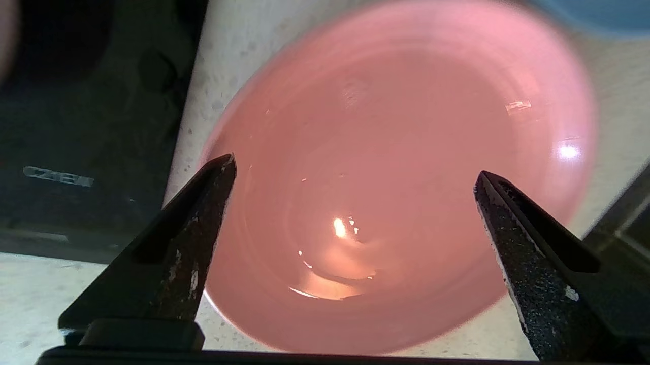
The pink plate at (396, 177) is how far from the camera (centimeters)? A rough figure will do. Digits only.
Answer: 17
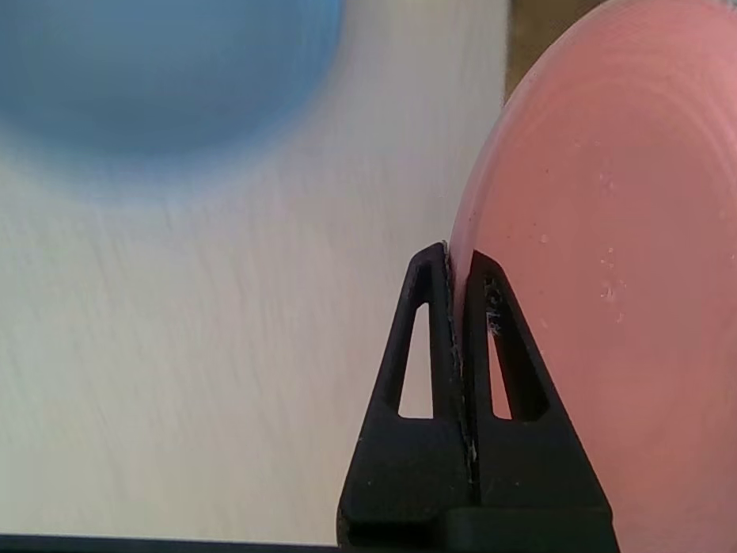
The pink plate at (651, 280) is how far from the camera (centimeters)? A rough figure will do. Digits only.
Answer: 18
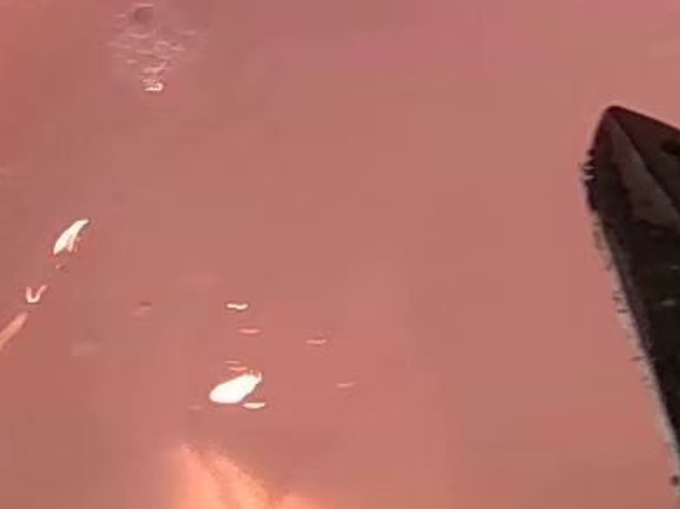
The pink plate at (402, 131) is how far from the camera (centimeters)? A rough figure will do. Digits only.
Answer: 16
